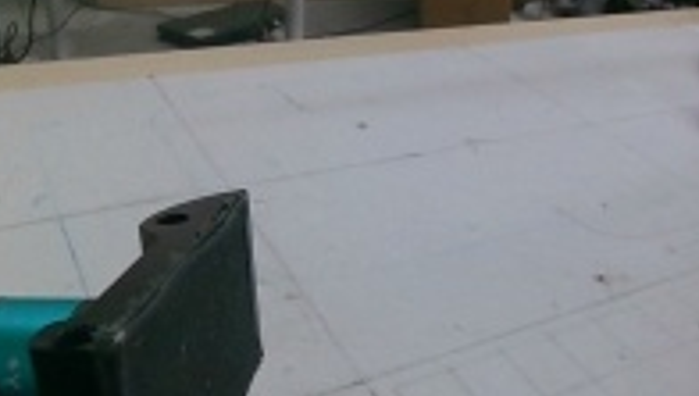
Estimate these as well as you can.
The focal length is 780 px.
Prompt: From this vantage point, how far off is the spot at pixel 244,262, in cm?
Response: 10.0 centimeters

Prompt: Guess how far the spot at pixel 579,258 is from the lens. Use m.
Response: 0.296 meters

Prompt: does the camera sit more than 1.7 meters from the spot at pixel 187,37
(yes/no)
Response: Yes

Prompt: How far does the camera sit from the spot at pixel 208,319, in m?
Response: 0.088 meters

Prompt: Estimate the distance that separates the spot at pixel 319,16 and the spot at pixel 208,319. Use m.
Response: 2.634 meters

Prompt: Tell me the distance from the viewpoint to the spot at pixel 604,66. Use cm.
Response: 49.3 centimeters

